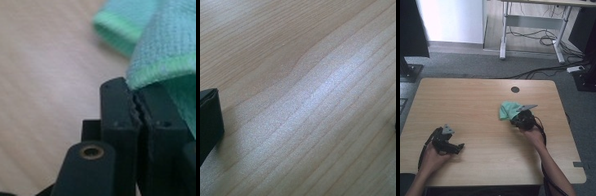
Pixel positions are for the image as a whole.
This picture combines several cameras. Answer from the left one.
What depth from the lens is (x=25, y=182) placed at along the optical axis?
135mm

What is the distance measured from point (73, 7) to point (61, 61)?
0.04 m

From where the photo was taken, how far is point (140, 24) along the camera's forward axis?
15.8 centimetres

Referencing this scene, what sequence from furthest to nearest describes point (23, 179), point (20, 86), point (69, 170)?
1. point (20, 86)
2. point (23, 179)
3. point (69, 170)

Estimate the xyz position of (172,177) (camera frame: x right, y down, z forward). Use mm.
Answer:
(19, 20, 76)

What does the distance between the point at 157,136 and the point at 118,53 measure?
90mm

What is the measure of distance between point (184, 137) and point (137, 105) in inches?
0.82

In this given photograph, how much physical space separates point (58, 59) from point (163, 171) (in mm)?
100

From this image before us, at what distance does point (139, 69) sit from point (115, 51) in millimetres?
61

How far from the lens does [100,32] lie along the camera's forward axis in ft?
0.54

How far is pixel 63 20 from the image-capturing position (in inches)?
6.76

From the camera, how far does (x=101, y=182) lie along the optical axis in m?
0.06

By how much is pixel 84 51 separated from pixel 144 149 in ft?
0.30

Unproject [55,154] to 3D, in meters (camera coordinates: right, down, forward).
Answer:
(-0.019, 0.025, 0.139)

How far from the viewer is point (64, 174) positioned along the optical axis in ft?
0.21

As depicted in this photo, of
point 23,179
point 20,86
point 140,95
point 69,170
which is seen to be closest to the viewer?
point 69,170

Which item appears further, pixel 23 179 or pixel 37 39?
pixel 37 39

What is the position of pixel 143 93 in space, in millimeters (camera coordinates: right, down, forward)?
(14, -2, 94)

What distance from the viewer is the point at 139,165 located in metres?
0.09

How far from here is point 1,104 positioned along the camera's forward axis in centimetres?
15.2

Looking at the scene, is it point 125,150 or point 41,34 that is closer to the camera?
point 125,150

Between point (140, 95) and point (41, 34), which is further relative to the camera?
point (41, 34)

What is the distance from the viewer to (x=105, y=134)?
0.08 meters
